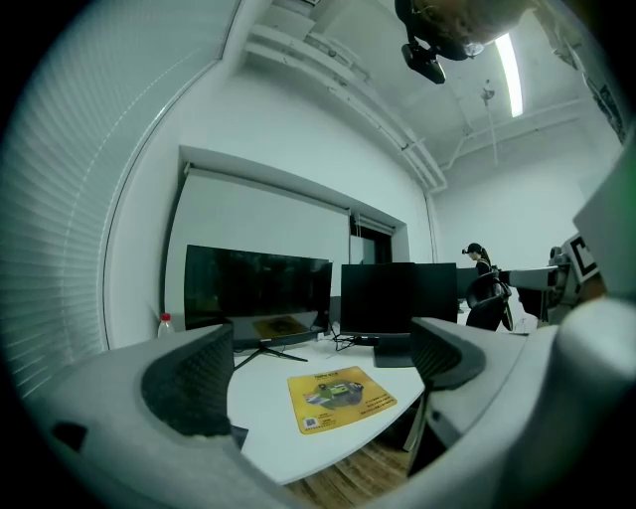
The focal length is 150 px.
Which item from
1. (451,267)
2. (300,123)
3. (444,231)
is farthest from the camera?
(444,231)

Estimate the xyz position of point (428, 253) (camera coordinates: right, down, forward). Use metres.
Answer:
(1.726, 0.001, 2.103)

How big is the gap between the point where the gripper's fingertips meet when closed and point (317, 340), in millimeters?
804

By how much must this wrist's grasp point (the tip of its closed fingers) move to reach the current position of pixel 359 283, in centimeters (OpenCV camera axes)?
(16.0, 8.2, 52.9)

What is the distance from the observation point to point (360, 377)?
17.58 inches

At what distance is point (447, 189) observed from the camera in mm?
2245

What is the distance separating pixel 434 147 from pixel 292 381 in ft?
12.326

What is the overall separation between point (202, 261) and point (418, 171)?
9.458ft

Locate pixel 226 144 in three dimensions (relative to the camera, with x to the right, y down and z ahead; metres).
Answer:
(-0.544, -0.624, 0.666)

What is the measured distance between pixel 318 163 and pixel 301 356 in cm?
122.1

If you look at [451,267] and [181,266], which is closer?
[451,267]

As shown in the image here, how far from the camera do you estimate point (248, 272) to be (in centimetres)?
52.7

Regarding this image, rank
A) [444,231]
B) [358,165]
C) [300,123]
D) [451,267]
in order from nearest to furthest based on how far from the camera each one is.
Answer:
[451,267] < [300,123] < [358,165] < [444,231]

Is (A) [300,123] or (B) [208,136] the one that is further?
(A) [300,123]

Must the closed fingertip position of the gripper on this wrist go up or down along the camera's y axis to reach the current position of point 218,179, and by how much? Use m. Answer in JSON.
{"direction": "up", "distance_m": 0.506}

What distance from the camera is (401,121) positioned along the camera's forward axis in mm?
1233

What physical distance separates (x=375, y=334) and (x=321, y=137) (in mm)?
1457

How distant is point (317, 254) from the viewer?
3.625 ft

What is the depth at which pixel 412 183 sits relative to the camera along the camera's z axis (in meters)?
2.165

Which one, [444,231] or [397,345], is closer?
[397,345]

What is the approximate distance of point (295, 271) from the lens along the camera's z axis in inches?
24.73

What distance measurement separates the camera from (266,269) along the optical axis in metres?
0.564

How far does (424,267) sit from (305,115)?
1477 millimetres

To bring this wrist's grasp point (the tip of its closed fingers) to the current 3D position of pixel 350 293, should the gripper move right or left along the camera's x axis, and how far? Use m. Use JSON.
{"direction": "right", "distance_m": 0.122}

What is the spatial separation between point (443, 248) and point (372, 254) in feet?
5.080

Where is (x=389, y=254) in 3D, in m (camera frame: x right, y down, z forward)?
(0.886, 0.026, 1.851)

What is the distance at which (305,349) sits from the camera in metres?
0.677
